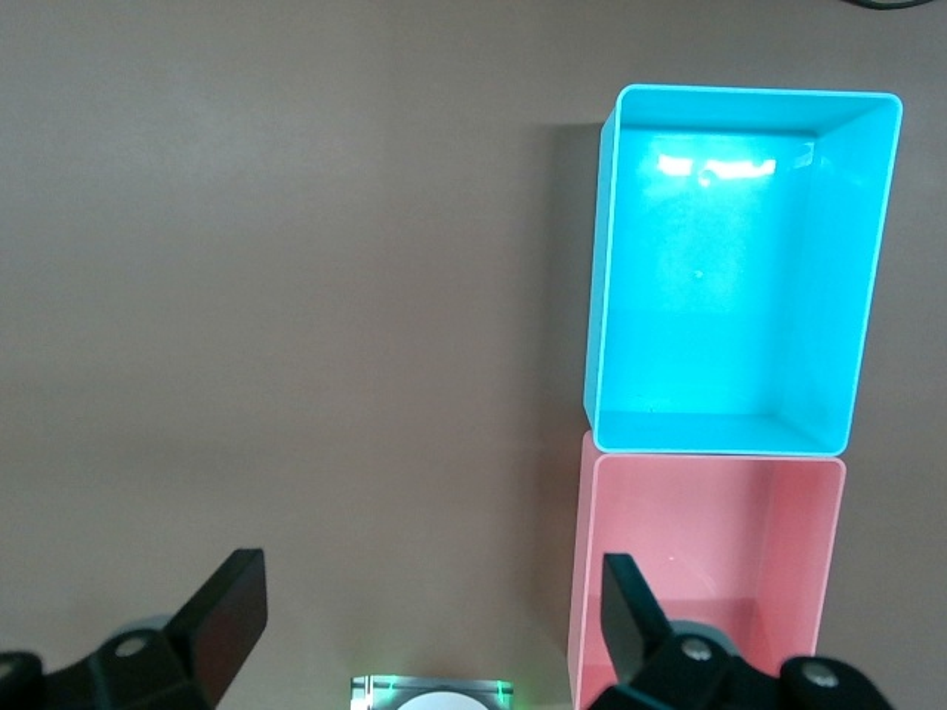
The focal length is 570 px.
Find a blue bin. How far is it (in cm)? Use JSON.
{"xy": [745, 195], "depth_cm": 58.1}
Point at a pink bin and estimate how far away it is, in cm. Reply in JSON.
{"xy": [728, 536], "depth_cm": 65.3}
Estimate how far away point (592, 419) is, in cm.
55.4
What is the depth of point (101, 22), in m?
0.543
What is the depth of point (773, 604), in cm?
63.8
